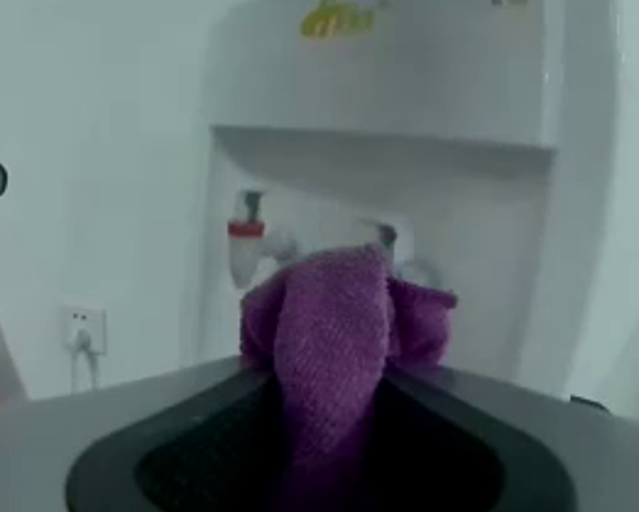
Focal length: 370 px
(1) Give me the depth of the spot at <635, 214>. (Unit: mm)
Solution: It's 662 mm away.
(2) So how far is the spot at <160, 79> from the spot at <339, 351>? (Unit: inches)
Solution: Best guess: 23 in.
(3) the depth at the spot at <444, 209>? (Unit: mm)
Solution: 212 mm, roughly.
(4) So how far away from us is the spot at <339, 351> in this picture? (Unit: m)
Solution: Close to 0.09 m.
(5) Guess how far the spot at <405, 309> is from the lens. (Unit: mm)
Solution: 109 mm, roughly.
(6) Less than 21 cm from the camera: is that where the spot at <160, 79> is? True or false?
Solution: false
